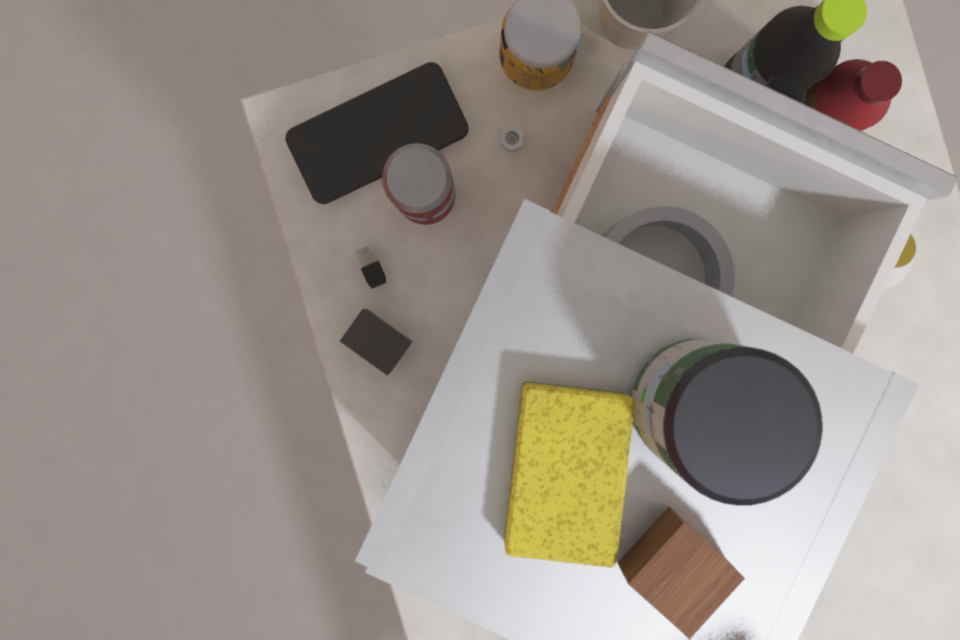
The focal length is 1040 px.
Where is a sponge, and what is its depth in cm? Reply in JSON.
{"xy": [569, 474], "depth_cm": 55.9}
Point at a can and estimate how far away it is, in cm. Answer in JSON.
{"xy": [419, 183], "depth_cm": 78.7}
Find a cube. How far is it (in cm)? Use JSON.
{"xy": [679, 573], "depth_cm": 54.5}
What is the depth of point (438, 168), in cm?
78.7
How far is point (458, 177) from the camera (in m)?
0.92
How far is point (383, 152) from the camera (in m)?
0.91
